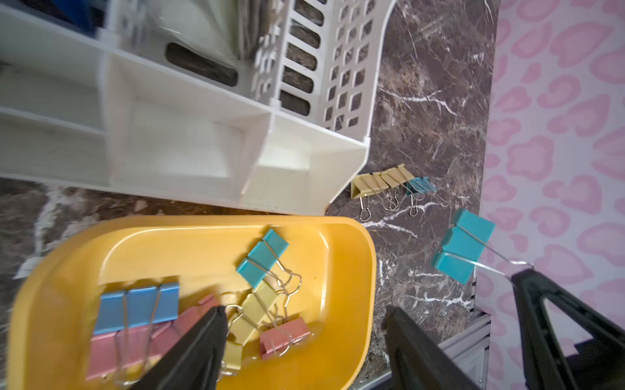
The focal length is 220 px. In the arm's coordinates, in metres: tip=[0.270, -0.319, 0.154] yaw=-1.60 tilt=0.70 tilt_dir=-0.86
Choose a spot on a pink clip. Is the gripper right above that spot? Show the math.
Pink clip: at (274, 340)
Where the gripper would land: (231, 248)
Offset right in the picture ≈ 0.040 m
Offset up in the picture ≈ -0.092 m
Picture right, in the arm's axes = (cos(yaw), sin(yaw)) = (cos(-1.60), sin(-1.60)) = (-0.029, -1.000)
Picture up, in the arm's axes = (-sin(yaw), cos(yaw)) = (1.000, -0.029)
Move = offset right × picture right + offset up × picture up = 0.040 × (-0.029, -1.000) + (-0.092) × (1.000, -0.029) = (-0.093, -0.037) m
New position = tip + move = (0.270, -0.319) + (-0.093, -0.037) = (0.177, -0.356) m
Distance to move = √((-0.093)² + (-0.037)²) = 0.100 m
Lined up (within 0.02 m)? 0.100 ≥ 0.02, so no
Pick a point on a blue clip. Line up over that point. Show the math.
Blue clip: at (109, 322)
Where the gripper would land: (231, 248)
Offset right in the picture ≈ -0.088 m
Offset up in the picture ≈ -0.038 m
Picture right, in the arm's axes = (cos(yaw), sin(yaw)) = (cos(-1.60), sin(-1.60)) = (-0.029, -1.000)
Picture up, in the arm's axes = (-sin(yaw), cos(yaw)) = (1.000, -0.029)
Move = offset right × picture right + offset up × picture up = -0.088 × (-0.029, -1.000) + (-0.038) × (1.000, -0.029) = (-0.035, 0.089) m
New position = tip + move = (0.270, -0.319) + (-0.035, 0.089) = (0.235, -0.230) m
Distance to move = √((-0.035)² + 0.089²) = 0.096 m
Lined up to begin with (within 0.02 m)? 0.096 ≥ 0.02, so no
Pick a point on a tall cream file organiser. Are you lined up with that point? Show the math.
Tall cream file organiser: at (111, 121)
Where the gripper would land: (231, 248)
Offset right in the picture ≈ -0.076 m
Offset up in the picture ≈ 0.086 m
Picture right, in the arm's axes = (cos(yaw), sin(yaw)) = (cos(-1.60), sin(-1.60)) = (-0.029, -1.000)
Picture up, in the arm's axes = (-sin(yaw), cos(yaw)) = (1.000, -0.029)
Move = offset right × picture right + offset up × picture up = -0.076 × (-0.029, -1.000) + 0.086 × (1.000, -0.029) = (0.088, 0.074) m
New position = tip + move = (0.270, -0.319) + (0.088, 0.074) = (0.358, -0.245) m
Distance to move = √(0.088² + 0.074²) = 0.115 m
Lined up (within 0.02 m)? 0.115 ≥ 0.02, so no
